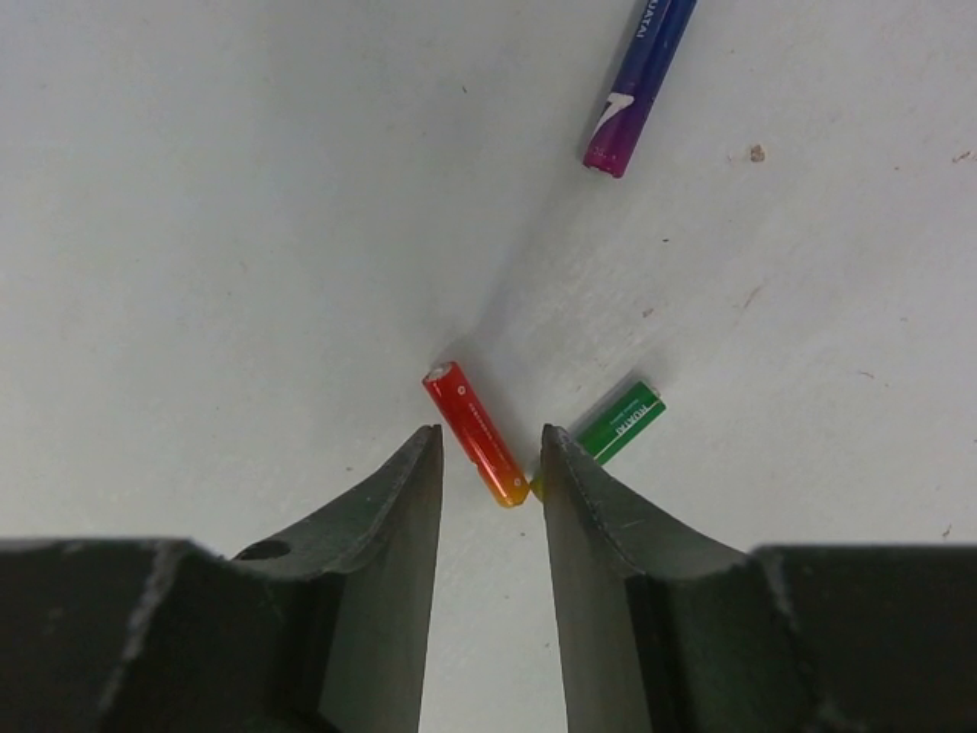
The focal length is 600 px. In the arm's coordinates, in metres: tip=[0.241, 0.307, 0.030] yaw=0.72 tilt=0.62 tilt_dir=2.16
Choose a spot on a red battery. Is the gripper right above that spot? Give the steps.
Red battery: at (475, 432)
Going straight down, the gripper lands at: (488, 426)
Error right in the picture ~ -0.003 m
Error up in the picture ~ -0.001 m
Picture right, in the arm's axes = (cos(yaw), sin(yaw)) = (cos(0.72), sin(0.72)) = (0.752, 0.659)
Picture up, in the arm's axes = (-sin(yaw), cos(yaw)) = (-0.659, 0.752)
Move = error right * picture right + error up * picture up = -0.003 * (0.752, 0.659) + (-0.001) * (-0.659, 0.752) = (-0.002, -0.003) m
New position = tip + move = (0.241, 0.307) + (-0.002, -0.003) = (0.239, 0.304) m
Length of the move = sqrt((-0.002)**2 + (-0.003)**2) = 0.004 m
Lined up (within 0.02 m)? 0.004 < 0.02, so yes
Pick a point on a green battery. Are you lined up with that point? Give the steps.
Green battery: at (620, 425)
Going straight down, the gripper lands at: (488, 426)
Error right in the picture ~ 0.036 m
Error up in the picture ~ -0.002 m
Picture right, in the arm's axes = (cos(yaw), sin(yaw)) = (cos(0.72), sin(0.72)) = (0.752, 0.659)
Picture up, in the arm's axes = (-sin(yaw), cos(yaw)) = (-0.659, 0.752)
Move = error right * picture right + error up * picture up = 0.036 * (0.752, 0.659) + (-0.002) * (-0.659, 0.752) = (0.028, 0.022) m
New position = tip + move = (0.241, 0.307) + (0.028, 0.022) = (0.269, 0.329) m
Length of the move = sqrt(0.028**2 + 0.022**2) = 0.036 m
Lined up (within 0.02 m)? 0.036 >= 0.02, so no
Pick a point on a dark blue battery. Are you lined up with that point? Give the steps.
Dark blue battery: at (641, 75)
Going straight down, the gripper lands at: (488, 426)
Error right in the picture ~ 0.035 m
Error up in the picture ~ 0.084 m
Picture right, in the arm's axes = (cos(yaw), sin(yaw)) = (cos(0.72), sin(0.72)) = (0.752, 0.659)
Picture up, in the arm's axes = (-sin(yaw), cos(yaw)) = (-0.659, 0.752)
Move = error right * picture right + error up * picture up = 0.035 * (0.752, 0.659) + 0.084 * (-0.659, 0.752) = (-0.029, 0.086) m
New position = tip + move = (0.241, 0.307) + (-0.029, 0.086) = (0.212, 0.393) m
Length of the move = sqrt((-0.029)**2 + 0.086**2) = 0.091 m
Lined up (within 0.02 m)? 0.091 >= 0.02, so no
